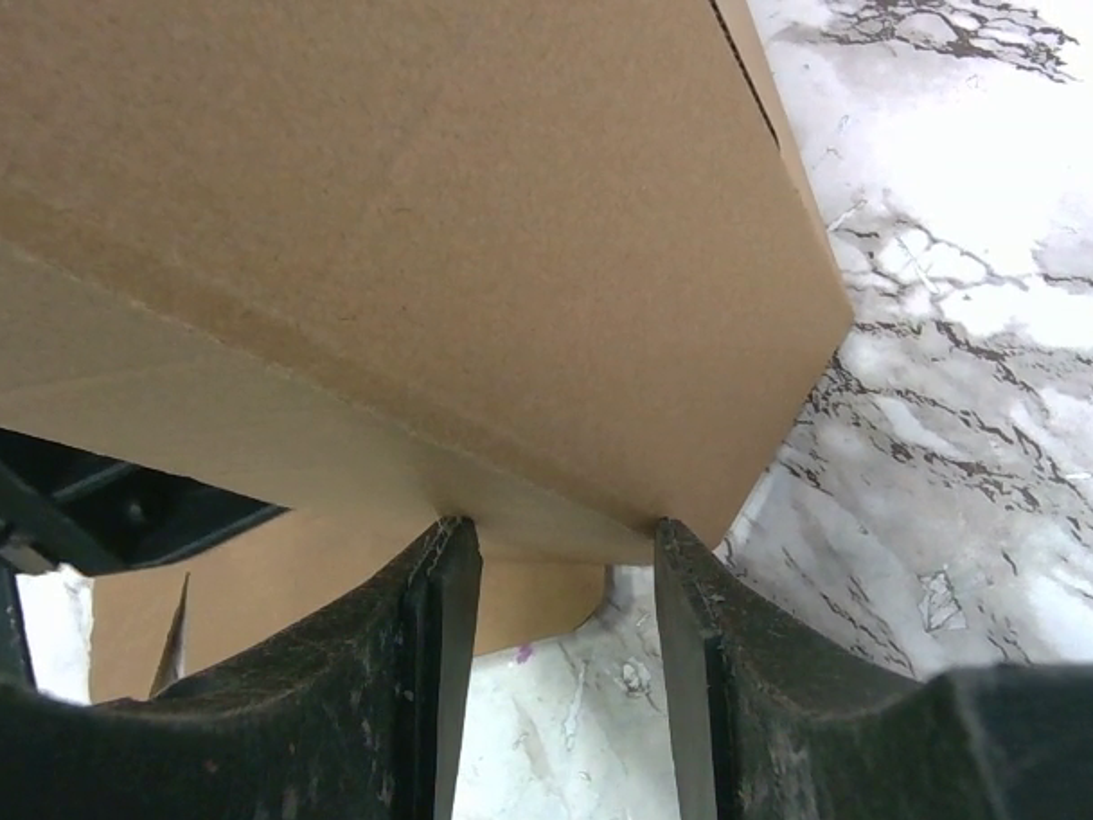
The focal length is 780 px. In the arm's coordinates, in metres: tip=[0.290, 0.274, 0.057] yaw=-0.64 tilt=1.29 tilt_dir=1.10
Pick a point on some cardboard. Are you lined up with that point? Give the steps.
Cardboard: pixel (382, 259)
Spot straight below the gripper: (563, 535)
Offset right in the picture ≈ 0.024 m (measured parallel to the ground, though from here the point appears left of the landing spot)
Offset up in the picture ≈ 0.012 m
Picture right, in the arm's axes = (cos(yaw), sin(yaw)) = (cos(-0.64), sin(-0.64)) = (0.802, -0.597)
Picture up, in the arm's axes = (-sin(yaw), cos(yaw)) = (0.597, 0.802)
Move = offset right × picture right + offset up × picture up = 0.024 × (0.802, -0.597) + 0.012 × (0.597, 0.802) = (0.026, -0.005) m
Goal = tip + move = (0.290, 0.274) + (0.026, -0.005) = (0.316, 0.269) m
Distance to move = √(0.026² + (-0.005)²) = 0.026 m
Lined up (within 0.02 m)? 0.026 ≥ 0.02, so no
